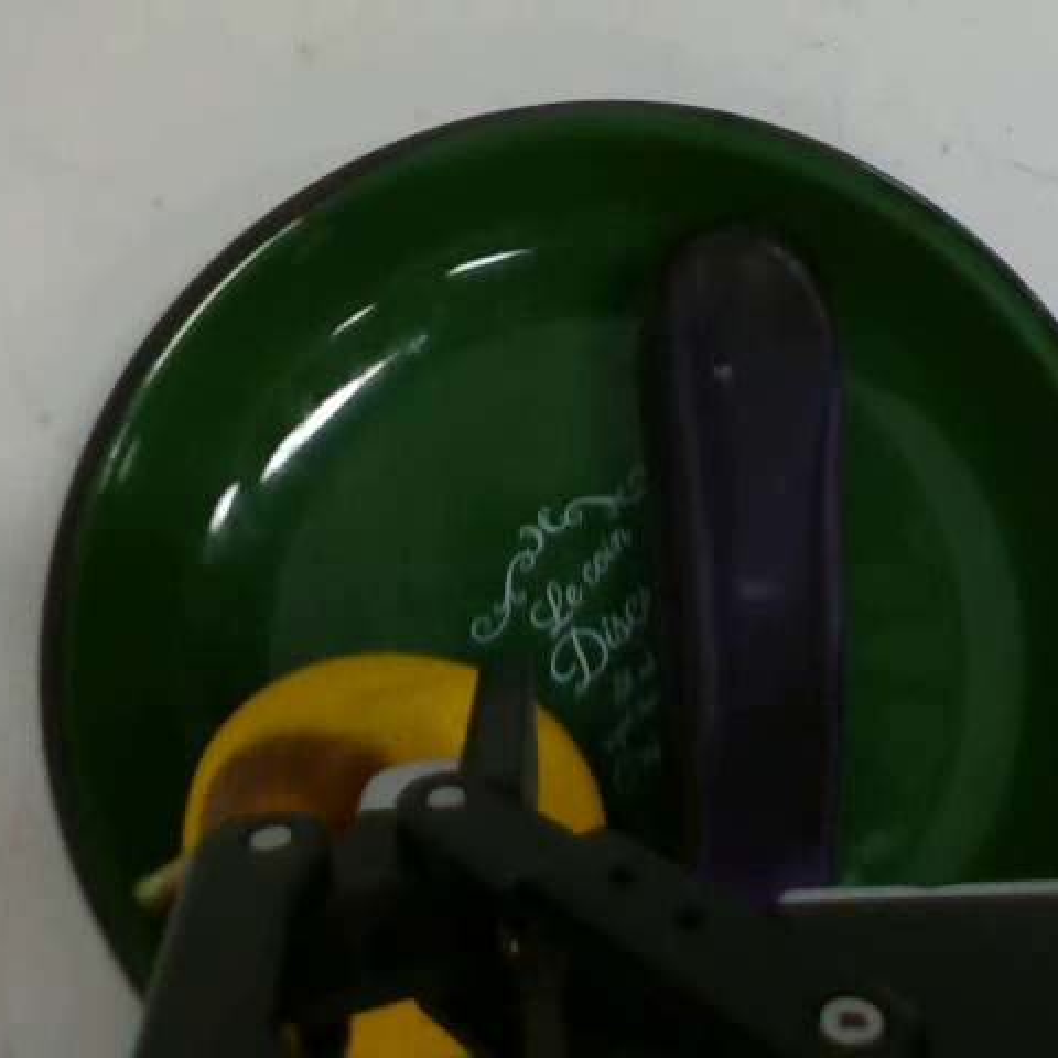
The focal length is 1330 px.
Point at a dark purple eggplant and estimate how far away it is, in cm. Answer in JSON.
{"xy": [750, 554], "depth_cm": 26.2}
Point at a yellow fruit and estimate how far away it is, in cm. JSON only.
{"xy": [325, 761], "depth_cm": 20.7}
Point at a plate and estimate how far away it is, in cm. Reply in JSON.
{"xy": [366, 439], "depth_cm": 30.0}
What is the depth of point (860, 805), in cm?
28.3
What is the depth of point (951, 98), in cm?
32.8
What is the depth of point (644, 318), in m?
0.295
